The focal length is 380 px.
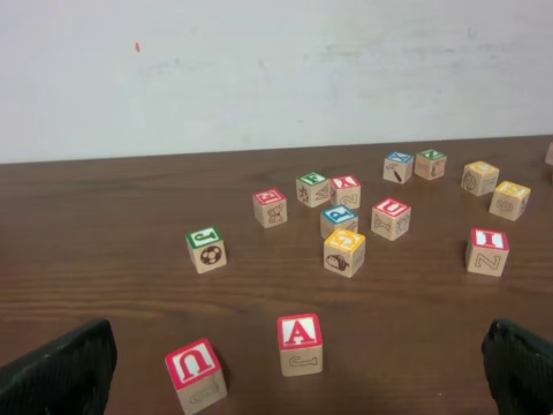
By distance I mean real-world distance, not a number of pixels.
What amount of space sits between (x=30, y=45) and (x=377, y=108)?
520 mm

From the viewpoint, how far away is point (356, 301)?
32.4 cm

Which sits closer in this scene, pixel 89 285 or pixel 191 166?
pixel 89 285

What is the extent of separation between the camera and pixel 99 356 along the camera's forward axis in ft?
0.304

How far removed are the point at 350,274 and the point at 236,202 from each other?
0.641ft

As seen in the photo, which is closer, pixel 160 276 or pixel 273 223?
pixel 160 276

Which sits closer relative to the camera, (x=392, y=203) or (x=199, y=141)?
(x=392, y=203)

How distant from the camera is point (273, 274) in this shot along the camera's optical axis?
0.363 meters

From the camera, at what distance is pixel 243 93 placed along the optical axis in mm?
581

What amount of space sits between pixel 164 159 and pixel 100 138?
0.108 meters

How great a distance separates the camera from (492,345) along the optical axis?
0.087 m

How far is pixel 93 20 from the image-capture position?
53.3 centimetres

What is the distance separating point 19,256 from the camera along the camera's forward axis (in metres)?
0.421

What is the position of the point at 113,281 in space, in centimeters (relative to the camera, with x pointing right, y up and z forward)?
(-15.8, -7.2, 37.2)

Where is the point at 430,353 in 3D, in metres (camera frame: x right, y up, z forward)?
(0.116, -0.109, 0.273)

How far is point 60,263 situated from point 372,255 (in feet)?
1.071

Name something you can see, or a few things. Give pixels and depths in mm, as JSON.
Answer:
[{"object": "cube", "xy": [301, 338], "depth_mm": 259}]

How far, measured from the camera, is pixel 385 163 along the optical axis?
498mm
